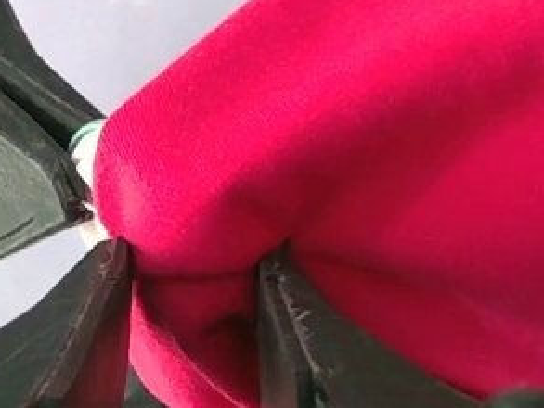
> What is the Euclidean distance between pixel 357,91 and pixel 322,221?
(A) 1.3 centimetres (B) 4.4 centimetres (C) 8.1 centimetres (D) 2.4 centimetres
D
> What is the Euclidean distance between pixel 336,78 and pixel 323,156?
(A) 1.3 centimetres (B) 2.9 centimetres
A
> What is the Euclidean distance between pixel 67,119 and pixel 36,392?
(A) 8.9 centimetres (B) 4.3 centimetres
A
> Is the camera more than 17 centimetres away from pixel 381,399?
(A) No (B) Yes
A
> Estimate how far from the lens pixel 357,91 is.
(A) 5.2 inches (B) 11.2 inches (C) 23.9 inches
A
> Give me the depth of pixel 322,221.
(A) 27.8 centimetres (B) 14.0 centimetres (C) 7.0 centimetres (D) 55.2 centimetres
B
